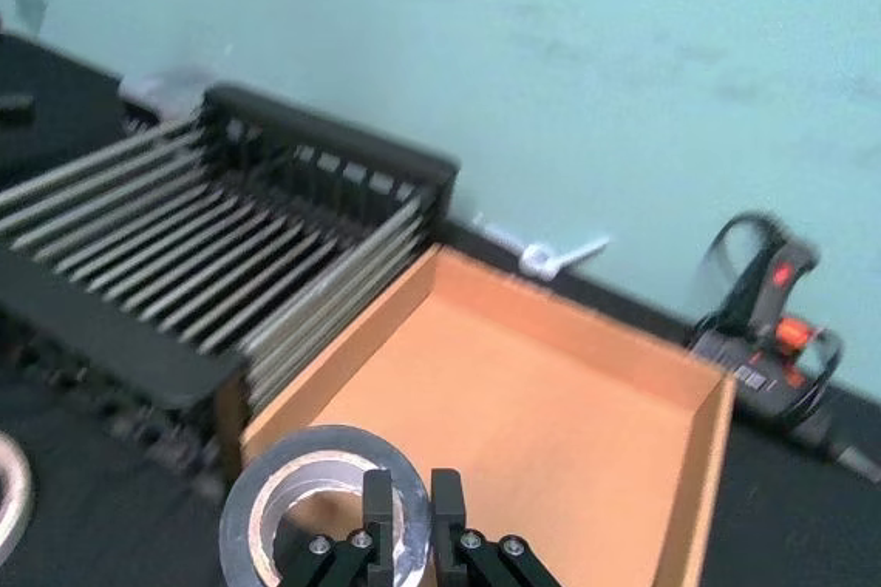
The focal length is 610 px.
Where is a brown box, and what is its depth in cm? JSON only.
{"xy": [580, 425], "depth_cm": 35.9}
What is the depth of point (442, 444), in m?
0.339
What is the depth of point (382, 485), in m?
0.169
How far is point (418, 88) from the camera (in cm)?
49.1
